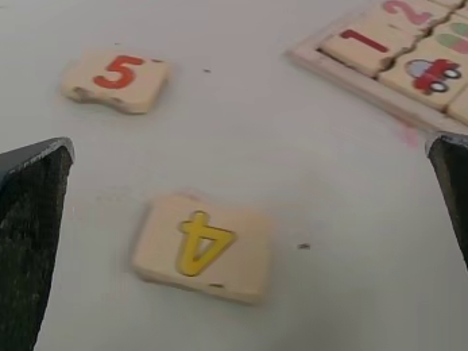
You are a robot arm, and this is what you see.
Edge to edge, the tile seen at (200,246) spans 3.5 centimeters.
